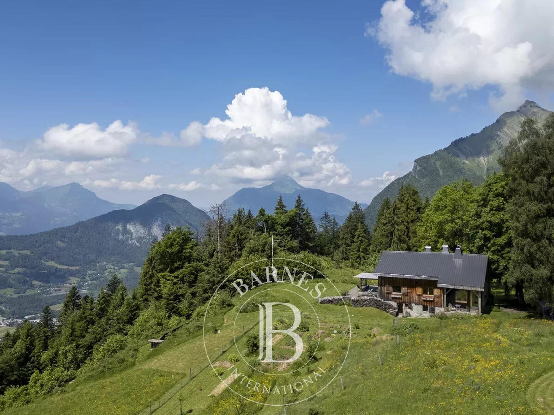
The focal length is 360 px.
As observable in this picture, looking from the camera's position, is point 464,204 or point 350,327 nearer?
point 350,327

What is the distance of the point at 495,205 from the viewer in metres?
44.9

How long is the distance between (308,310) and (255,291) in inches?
533

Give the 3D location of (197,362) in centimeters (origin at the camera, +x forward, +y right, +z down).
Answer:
(3206, -702, 1365)

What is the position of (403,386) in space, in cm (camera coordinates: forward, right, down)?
(2016, 702, 991)

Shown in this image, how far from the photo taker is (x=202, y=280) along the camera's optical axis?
205 feet

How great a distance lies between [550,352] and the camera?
2136cm

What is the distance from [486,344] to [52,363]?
226 feet

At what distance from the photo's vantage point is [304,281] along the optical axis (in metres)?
58.2

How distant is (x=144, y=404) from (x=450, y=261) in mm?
34542

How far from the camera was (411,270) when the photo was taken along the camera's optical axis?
4247 cm

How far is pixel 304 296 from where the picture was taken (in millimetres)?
48781

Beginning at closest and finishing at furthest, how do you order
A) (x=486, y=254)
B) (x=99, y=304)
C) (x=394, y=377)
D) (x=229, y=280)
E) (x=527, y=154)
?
(x=394, y=377), (x=527, y=154), (x=486, y=254), (x=229, y=280), (x=99, y=304)

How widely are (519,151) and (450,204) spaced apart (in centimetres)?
1717

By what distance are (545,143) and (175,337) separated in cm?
4149

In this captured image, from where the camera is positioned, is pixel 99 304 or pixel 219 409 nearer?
pixel 219 409

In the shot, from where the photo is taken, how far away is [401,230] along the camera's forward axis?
75500mm

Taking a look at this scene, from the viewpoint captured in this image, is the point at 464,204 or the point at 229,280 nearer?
the point at 464,204

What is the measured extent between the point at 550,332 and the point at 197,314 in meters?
37.7

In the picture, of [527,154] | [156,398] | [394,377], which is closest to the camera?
[394,377]

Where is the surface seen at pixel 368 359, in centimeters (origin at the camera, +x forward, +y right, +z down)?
(2511, 629, 1050)

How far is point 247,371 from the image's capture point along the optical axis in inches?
1048

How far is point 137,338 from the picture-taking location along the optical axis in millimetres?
48656
